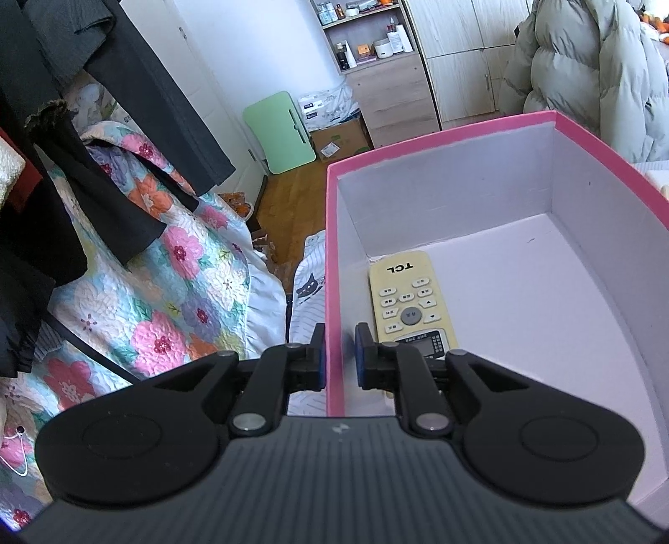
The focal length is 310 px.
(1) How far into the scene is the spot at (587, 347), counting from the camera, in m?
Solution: It's about 0.167 m away.
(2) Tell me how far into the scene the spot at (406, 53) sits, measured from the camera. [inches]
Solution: It's about 58.6 in away.
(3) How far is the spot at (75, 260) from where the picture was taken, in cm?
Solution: Approximately 39.9 cm.
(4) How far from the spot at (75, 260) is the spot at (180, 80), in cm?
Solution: That's roughly 156.9 cm.
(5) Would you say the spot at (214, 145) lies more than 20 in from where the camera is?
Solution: Yes.
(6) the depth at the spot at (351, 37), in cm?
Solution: About 155.4 cm from the camera.
